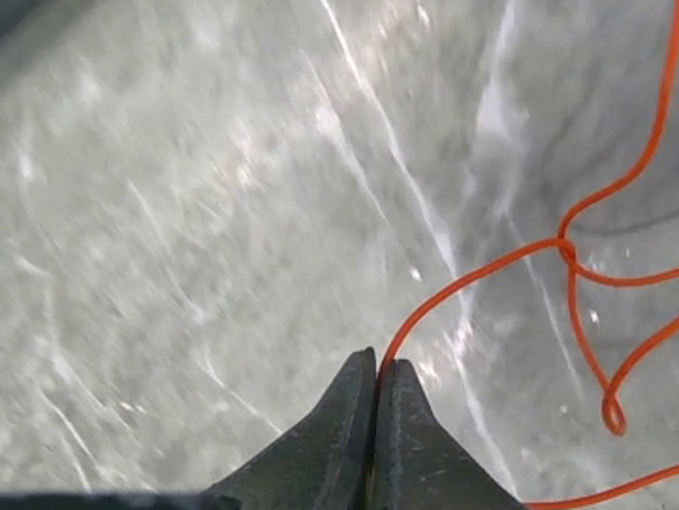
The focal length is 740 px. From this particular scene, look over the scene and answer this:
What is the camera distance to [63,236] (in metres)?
0.22

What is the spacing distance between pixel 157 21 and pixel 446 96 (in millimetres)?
77

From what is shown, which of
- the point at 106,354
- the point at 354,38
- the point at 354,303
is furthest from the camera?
the point at 106,354

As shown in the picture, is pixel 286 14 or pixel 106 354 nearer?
pixel 286 14

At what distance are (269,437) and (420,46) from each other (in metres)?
0.12

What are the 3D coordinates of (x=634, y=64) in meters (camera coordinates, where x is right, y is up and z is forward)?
(0.072, 0.047, 0.175)

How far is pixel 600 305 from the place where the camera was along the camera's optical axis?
194 mm

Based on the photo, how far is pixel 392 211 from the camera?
0.651 feet

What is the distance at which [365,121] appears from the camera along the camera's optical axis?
0.19 metres

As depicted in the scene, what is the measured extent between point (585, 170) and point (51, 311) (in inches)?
6.32

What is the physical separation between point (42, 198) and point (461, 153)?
0.393 ft

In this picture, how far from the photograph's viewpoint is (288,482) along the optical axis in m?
0.08

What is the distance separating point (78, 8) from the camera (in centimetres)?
20.1

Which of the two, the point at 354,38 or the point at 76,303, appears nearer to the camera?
the point at 354,38

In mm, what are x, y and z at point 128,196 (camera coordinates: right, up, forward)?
(-58, 16, 213)

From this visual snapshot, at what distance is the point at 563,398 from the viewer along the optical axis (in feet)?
0.67

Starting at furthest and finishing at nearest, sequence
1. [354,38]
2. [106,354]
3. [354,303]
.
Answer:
[106,354]
[354,303]
[354,38]

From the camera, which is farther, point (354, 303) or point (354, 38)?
point (354, 303)

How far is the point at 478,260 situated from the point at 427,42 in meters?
0.06

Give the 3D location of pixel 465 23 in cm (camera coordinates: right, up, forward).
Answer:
(3.1, 5.7, 18.1)

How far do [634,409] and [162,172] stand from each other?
0.485 feet

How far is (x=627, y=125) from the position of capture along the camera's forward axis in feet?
0.59

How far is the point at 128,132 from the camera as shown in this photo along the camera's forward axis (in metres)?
0.21
